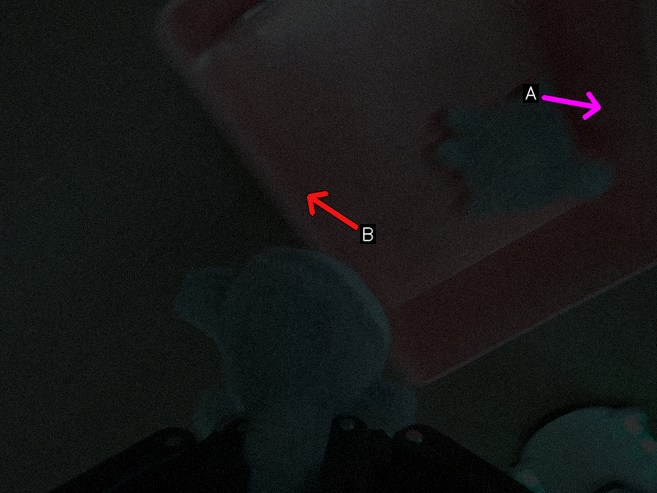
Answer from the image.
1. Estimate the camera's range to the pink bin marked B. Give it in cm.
35.0
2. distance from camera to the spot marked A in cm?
29.4
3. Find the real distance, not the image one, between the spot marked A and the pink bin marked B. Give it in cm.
23.3
